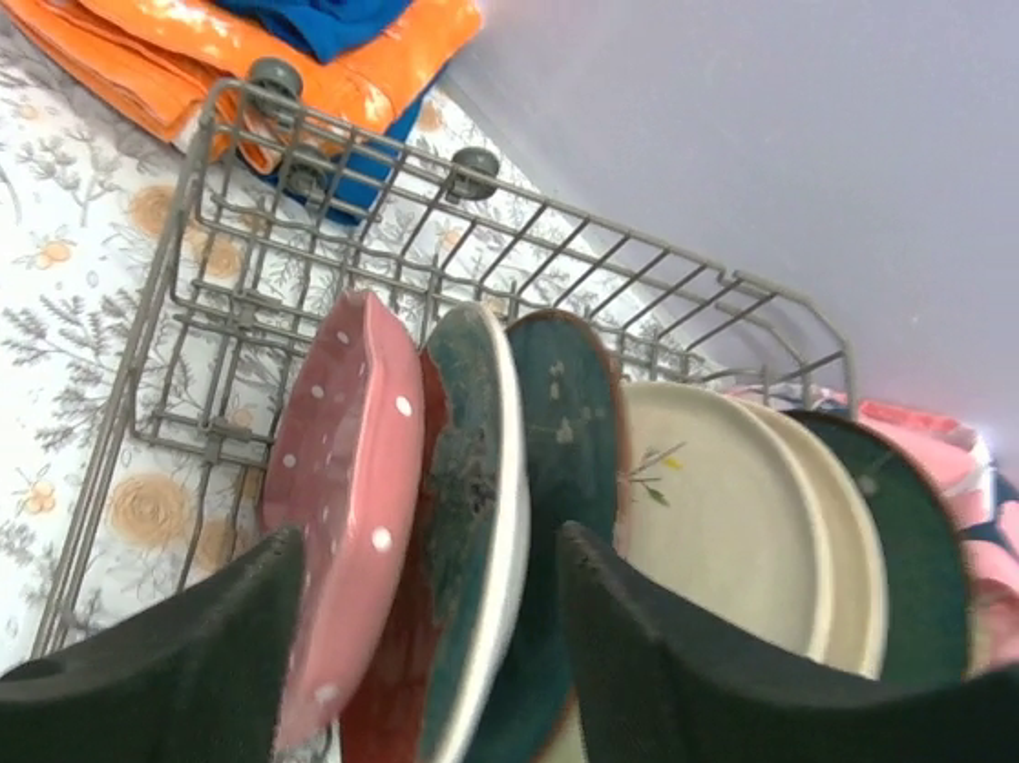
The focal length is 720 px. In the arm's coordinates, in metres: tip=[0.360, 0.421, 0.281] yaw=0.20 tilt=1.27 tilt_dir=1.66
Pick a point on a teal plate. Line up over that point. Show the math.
Teal plate: pixel (570, 391)
Spot straight below the gripper: (340, 599)
Offset right in the picture: about 0.090 m
Offset up in the picture: about 0.090 m
Picture right, in the arm's axes = (cos(yaw), sin(yaw)) = (cos(0.20), sin(0.20)) = (0.980, 0.199)
Picture up, in the arm's axes = (-sin(yaw), cos(yaw)) = (-0.199, 0.980)
Move = offset right * picture right + offset up * picture up = 0.090 * (0.980, 0.199) + 0.090 * (-0.199, 0.980) = (0.070, 0.106) m
Goal = tip + move = (0.360, 0.421) + (0.070, 0.106) = (0.430, 0.527) m
Distance to move = sqrt(0.070^2 + 0.106^2) = 0.127 m
Lined up to begin with (within 0.02 m)? 0.127 >= 0.02, so no
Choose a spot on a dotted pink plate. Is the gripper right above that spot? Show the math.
Dotted pink plate: pixel (347, 451)
Spot straight below the gripper: (340, 599)
Offset right in the picture: about -0.002 m
Offset up in the picture: about 0.047 m
Picture right, in the arm's axes = (cos(yaw), sin(yaw)) = (cos(0.20), sin(0.20)) = (0.980, 0.199)
Picture up, in the arm's axes = (-sin(yaw), cos(yaw)) = (-0.199, 0.980)
Move = offset right * picture right + offset up * picture up = -0.002 * (0.980, 0.199) + 0.047 * (-0.199, 0.980) = (-0.011, 0.046) m
Goal = tip + move = (0.360, 0.421) + (-0.011, 0.046) = (0.349, 0.467) m
Distance to move = sqrt((-0.011)^2 + 0.046^2) = 0.047 m
Lined up (within 0.02 m)? 0.047 >= 0.02, so no
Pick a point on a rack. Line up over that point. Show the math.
Rack: pixel (249, 269)
Spot straight below the gripper: (340, 599)
Offset right in the picture: about -0.030 m
Offset up in the picture: about 0.226 m
Picture right, in the arm's axes = (cos(yaw), sin(yaw)) = (cos(0.20), sin(0.20)) = (0.980, 0.199)
Picture up, in the arm's axes = (-sin(yaw), cos(yaw)) = (-0.199, 0.980)
Move = offset right * picture right + offset up * picture up = -0.030 * (0.980, 0.199) + 0.226 * (-0.199, 0.980) = (-0.074, 0.216) m
Goal = tip + move = (0.360, 0.421) + (-0.074, 0.216) = (0.286, 0.637) m
Distance to move = sqrt((-0.074)^2 + 0.216^2) = 0.228 m
Lined up to begin with (within 0.02 m)? 0.228 >= 0.02, so no
